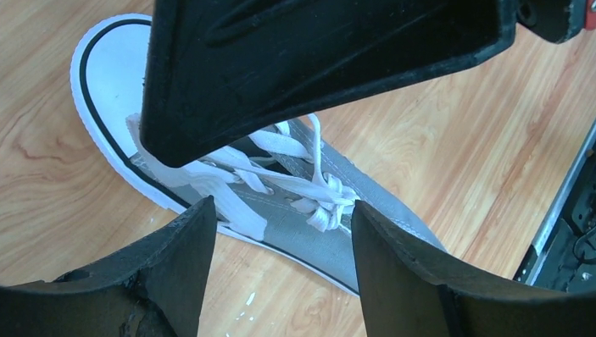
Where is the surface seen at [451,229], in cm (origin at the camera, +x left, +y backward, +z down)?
(-13.3, -32.1, 5.2)

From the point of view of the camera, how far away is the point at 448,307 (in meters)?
0.064

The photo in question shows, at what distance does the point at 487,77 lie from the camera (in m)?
0.339

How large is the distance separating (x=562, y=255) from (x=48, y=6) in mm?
492

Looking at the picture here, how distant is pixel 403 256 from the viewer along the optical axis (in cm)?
9.2

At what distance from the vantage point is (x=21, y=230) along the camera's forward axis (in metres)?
0.188

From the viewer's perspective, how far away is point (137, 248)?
0.093m

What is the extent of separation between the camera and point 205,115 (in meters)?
0.081

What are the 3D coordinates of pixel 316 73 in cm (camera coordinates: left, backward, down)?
(-0.4, -7.9, -2.0)

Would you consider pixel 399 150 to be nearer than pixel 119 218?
No

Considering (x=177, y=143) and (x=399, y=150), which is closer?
(x=177, y=143)

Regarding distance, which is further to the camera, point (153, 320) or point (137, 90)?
point (137, 90)

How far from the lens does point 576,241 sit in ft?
1.294

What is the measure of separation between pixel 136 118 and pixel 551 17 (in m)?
0.163

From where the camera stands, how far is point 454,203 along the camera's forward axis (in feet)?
1.059

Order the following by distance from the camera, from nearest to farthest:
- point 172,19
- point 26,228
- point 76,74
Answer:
point 172,19 < point 76,74 < point 26,228

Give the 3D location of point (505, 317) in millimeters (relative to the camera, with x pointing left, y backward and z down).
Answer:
(-27, -48, 19)

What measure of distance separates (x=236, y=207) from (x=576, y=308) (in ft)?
0.579

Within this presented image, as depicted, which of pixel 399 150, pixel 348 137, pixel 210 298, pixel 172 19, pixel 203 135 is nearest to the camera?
pixel 172 19

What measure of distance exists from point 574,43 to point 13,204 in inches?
20.32

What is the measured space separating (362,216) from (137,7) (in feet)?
0.595

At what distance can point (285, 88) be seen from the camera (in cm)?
8.0

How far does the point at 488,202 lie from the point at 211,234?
0.957 ft
